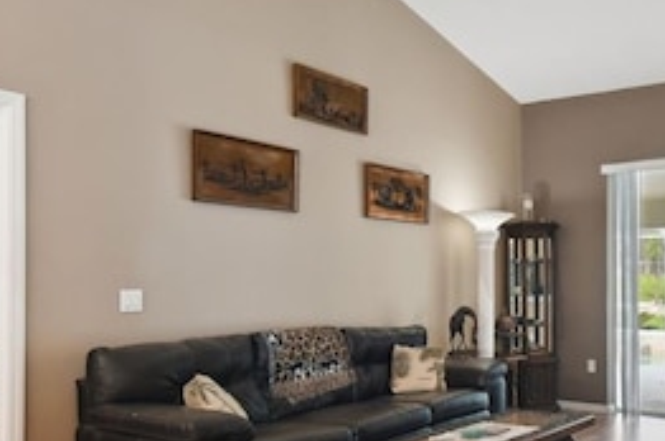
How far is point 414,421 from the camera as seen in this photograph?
416 cm

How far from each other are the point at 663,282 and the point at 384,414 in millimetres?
3456

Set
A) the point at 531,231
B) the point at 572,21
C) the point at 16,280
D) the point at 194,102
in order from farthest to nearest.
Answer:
1. the point at 531,231
2. the point at 572,21
3. the point at 194,102
4. the point at 16,280

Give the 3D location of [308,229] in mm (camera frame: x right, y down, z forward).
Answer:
(-116, 78, 5000)

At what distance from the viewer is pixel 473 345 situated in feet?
19.6

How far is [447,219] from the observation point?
6144 mm

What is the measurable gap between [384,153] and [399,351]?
1611mm

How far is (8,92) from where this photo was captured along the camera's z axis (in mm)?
3774

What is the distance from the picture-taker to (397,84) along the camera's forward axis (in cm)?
573

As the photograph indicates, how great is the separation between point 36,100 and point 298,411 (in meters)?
2.14

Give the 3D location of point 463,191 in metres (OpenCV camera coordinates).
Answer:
(1.24, -0.27, 6.32)

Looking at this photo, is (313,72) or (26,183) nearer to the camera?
(26,183)

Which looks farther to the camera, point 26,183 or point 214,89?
point 214,89

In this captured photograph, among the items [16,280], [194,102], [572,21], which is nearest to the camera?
[16,280]

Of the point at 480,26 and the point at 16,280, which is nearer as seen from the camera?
the point at 16,280

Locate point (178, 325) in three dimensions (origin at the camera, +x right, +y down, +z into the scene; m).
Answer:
(-0.82, 0.62, 4.26)

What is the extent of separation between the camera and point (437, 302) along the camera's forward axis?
5.98 metres

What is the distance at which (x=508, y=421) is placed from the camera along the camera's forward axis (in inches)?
144

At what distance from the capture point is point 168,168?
170 inches

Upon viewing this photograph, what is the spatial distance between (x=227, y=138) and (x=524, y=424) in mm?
2486

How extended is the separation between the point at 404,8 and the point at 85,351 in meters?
3.59

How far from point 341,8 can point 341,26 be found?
13 centimetres

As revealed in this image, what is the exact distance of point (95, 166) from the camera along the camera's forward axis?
4.03 metres
